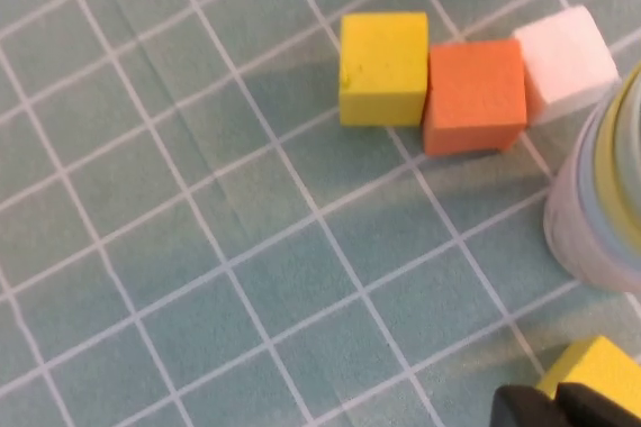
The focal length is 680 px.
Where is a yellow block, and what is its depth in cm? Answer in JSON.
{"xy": [385, 45], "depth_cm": 29.0}
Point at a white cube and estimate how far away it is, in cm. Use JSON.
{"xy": [571, 70], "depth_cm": 27.9}
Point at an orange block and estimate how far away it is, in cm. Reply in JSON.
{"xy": [477, 96], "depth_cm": 28.1}
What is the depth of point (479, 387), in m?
0.296
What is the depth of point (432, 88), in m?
0.284
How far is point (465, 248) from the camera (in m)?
0.310
